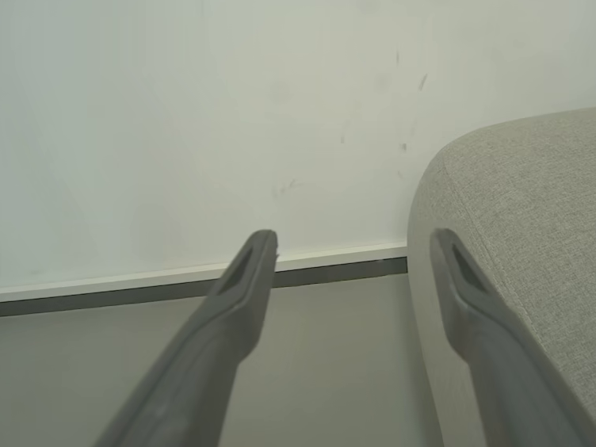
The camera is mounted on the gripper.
[request] Is the white wall @ [176, 73] nearer the camera than point [502, 207] is?
A. Yes
B. No
[reply] B
[request] Give me the range from the camera to point [540, 215].
A. 390mm
B. 244mm
C. 153mm
[reply] B
[request] Work out how far point [223, 111] is from the camera's viewpoint.
A. 560mm
B. 1207mm
C. 1772mm
D. 822mm
[reply] A
[request] Find which of point [589, 272] and point [61, 280] lies farther from the camera.
A. point [61, 280]
B. point [589, 272]
[reply] A
[request] Work out which of point [55, 174] and point [578, 166] is closer to the camera.
A. point [578, 166]
B. point [55, 174]
[reply] A
[request] How far is the white wall @ [176, 73] located from point [55, 174]?
A. 662mm
B. 271mm
C. 423mm
D. 173mm
[reply] B
[request] what's the real distance point [578, 166] to point [589, 272]
A. 54mm
B. 112mm
C. 480mm
D. 232mm
[reply] B
